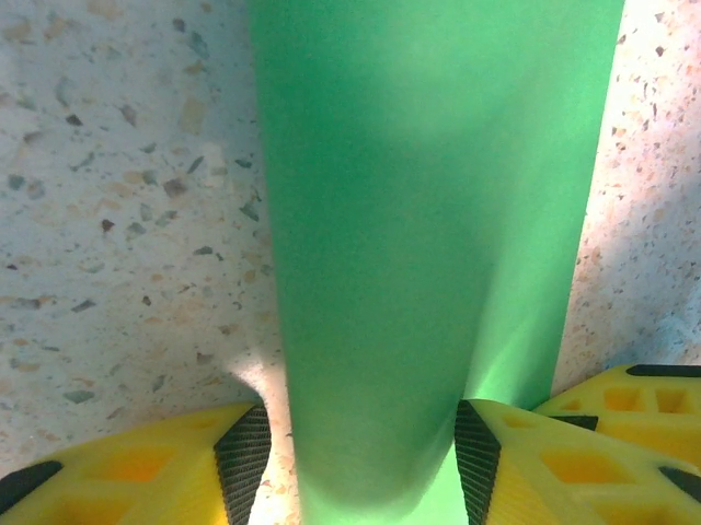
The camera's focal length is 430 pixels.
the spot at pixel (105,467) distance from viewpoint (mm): 62
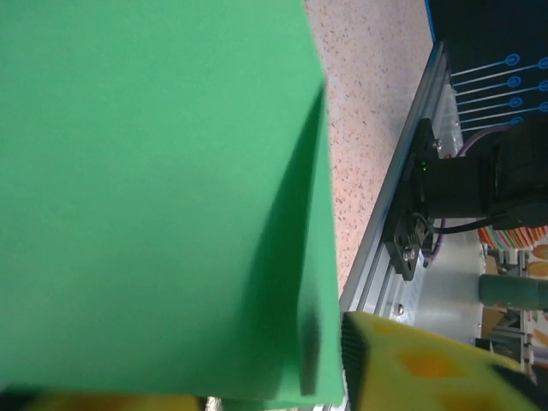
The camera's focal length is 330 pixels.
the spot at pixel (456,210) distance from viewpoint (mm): 318
